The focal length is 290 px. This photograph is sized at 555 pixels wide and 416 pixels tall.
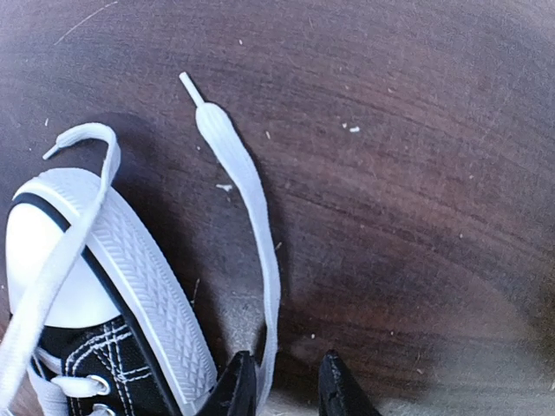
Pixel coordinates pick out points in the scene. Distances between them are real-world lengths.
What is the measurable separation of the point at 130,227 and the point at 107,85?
7.5cm

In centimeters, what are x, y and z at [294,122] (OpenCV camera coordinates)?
(0.4, -2.8, 9.6)

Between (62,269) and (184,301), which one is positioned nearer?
(62,269)

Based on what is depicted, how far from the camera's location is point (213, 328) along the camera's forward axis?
103 millimetres

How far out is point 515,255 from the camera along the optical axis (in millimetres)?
79

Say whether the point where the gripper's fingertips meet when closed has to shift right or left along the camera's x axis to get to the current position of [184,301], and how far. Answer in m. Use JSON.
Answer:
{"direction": "left", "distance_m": 0.036}

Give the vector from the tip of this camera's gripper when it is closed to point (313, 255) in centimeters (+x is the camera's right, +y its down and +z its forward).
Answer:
(0.9, -3.9, 0.3)

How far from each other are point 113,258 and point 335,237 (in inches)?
2.77

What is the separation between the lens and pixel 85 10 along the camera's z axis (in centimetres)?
12.1

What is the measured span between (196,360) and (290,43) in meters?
0.12

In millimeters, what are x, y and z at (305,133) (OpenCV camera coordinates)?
(8, -24, 95)

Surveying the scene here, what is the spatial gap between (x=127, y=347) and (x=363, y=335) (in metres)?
0.08

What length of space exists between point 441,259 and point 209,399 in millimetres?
81

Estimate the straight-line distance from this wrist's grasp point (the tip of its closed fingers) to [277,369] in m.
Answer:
0.008

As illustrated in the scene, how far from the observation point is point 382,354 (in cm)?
9.0

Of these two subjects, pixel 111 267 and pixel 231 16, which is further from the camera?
pixel 231 16

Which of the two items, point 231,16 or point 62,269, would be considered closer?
point 62,269

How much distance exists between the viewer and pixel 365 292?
91 millimetres

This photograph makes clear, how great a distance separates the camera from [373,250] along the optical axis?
0.298 feet

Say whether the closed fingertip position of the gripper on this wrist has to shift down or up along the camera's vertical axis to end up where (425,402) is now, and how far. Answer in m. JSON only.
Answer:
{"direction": "down", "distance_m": 0.020}

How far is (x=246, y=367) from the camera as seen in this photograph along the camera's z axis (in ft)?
0.27

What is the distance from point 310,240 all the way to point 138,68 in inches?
4.08

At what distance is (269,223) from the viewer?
98mm

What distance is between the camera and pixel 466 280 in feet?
0.27

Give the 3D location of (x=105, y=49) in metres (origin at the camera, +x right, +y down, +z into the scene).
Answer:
(-0.089, -0.079, 0.115)
